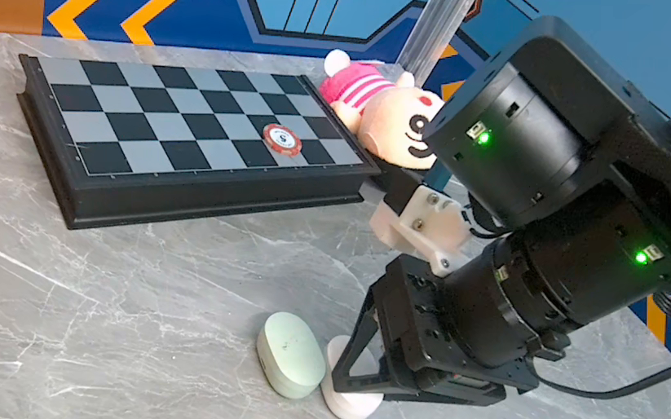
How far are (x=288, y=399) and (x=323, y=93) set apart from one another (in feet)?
1.249

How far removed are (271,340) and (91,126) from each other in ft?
0.714

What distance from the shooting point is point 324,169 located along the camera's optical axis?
0.545 meters

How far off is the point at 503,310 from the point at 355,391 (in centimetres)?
11.1

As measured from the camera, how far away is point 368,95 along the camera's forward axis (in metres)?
0.649

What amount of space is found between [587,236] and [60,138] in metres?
0.355

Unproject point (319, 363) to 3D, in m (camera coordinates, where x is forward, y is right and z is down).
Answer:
(0.384, -0.013, 0.103)

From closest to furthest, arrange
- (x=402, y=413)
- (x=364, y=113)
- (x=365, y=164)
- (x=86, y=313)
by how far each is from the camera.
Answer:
1. (x=86, y=313)
2. (x=402, y=413)
3. (x=365, y=164)
4. (x=364, y=113)

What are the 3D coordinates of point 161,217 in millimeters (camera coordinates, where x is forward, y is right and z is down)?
(443, -147, 6)

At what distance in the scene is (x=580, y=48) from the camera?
0.851 feet

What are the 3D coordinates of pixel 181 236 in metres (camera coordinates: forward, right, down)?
(0.442, -0.130, 0.022)

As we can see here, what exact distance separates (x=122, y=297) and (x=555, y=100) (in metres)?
0.286

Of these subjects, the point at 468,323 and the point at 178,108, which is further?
the point at 178,108

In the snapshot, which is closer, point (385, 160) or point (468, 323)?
point (468, 323)

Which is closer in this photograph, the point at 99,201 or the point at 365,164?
the point at 99,201

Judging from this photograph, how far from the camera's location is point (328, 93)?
0.659m

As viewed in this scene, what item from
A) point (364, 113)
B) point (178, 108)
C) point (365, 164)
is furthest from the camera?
point (364, 113)

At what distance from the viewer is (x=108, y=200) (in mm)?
401

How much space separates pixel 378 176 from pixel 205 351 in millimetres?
309

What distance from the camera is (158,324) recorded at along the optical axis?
0.371 m

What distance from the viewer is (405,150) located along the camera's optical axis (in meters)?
0.593

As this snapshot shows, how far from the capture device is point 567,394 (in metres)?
0.538

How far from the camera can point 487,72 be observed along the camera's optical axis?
0.271 m
